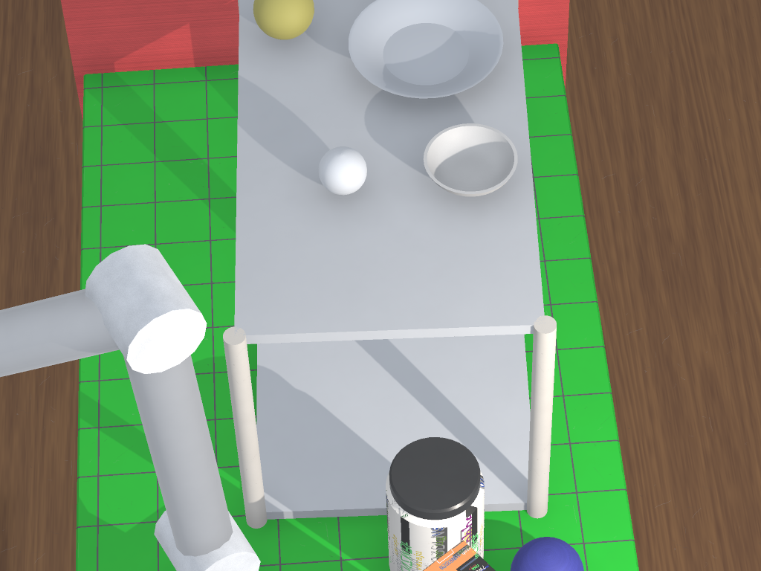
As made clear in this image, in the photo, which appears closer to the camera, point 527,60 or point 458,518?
point 458,518

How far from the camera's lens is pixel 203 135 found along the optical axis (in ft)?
8.429

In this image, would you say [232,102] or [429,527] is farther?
[232,102]

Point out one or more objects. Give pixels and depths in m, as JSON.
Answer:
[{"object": "plate", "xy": [425, 45], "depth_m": 2.243}, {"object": "ball", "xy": [342, 170], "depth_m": 2.105}]

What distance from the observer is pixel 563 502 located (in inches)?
89.32

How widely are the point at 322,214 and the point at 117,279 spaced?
1.140 feet

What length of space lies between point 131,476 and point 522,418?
0.377m

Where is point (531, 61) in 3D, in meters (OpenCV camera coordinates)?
(0.164, -0.243, 2.624)

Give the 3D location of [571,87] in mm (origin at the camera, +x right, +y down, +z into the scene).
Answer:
(294, -305, 3720)

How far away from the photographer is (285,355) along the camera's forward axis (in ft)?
7.772

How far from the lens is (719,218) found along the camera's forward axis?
3548 mm

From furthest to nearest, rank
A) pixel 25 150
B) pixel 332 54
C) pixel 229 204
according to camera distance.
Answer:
pixel 25 150, pixel 229 204, pixel 332 54

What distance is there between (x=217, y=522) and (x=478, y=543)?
256mm

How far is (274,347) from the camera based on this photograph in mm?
2376

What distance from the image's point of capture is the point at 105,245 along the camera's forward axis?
247.8cm

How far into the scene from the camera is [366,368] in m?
2.357

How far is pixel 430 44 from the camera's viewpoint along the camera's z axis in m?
2.243

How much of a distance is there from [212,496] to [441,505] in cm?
20.6
